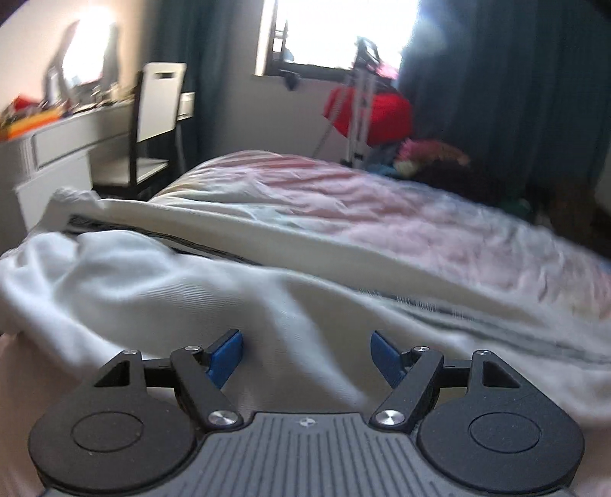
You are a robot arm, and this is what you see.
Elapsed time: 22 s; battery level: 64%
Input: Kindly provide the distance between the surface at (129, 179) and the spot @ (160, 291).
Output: 117 centimetres
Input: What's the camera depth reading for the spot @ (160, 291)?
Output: 18 centimetres
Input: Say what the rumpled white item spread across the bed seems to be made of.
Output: It seems to be made of soft fabric.
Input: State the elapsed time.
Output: 22 seconds
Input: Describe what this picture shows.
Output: A black gripper with blue-tipped fingers faces a bed with rumpled pale fabric on it, in a bedroom with a white dressing table, a chair, a bright window and dark curtains.
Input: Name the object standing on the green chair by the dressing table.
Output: The chair is white and black, not green.
